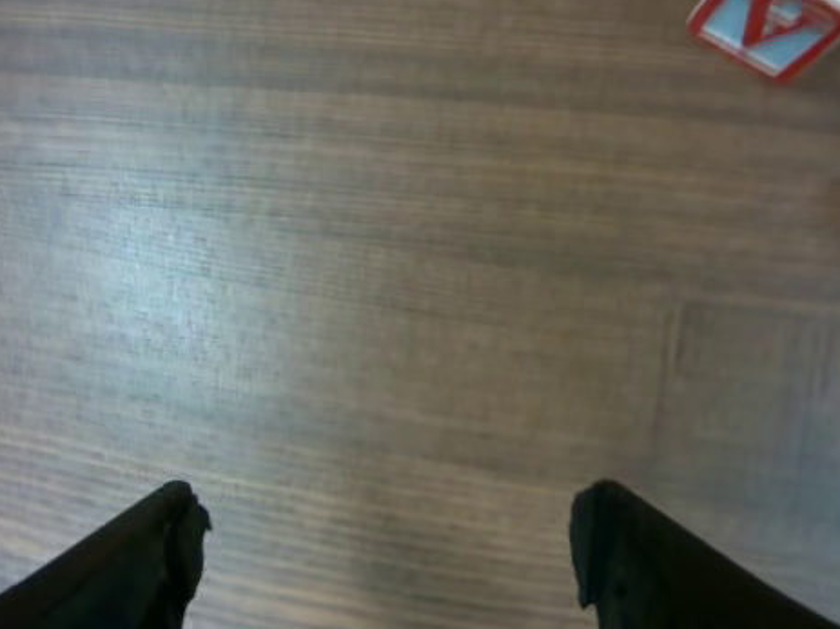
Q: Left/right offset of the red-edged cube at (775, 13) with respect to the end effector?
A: 8.8 cm right.
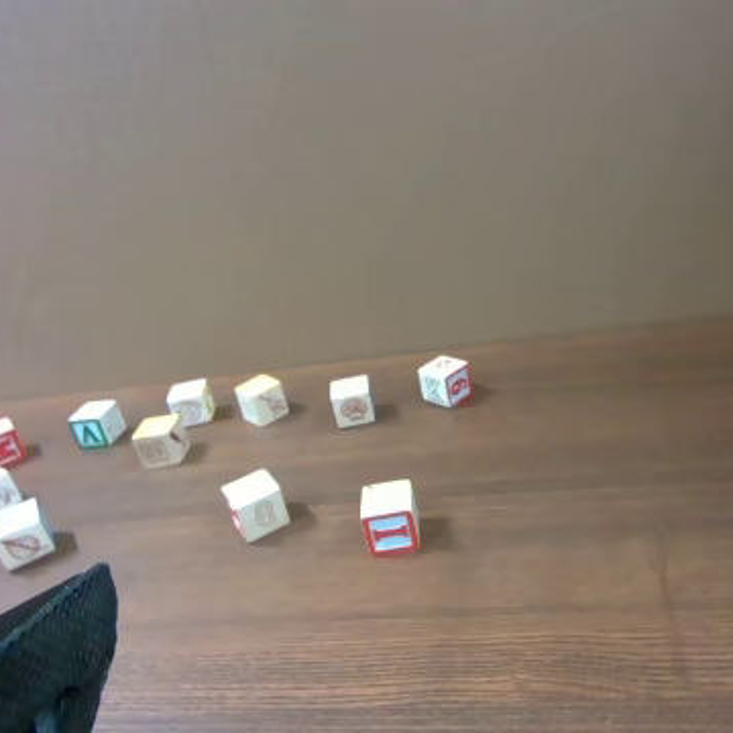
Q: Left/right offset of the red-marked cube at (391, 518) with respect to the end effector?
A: 2.6 cm left.
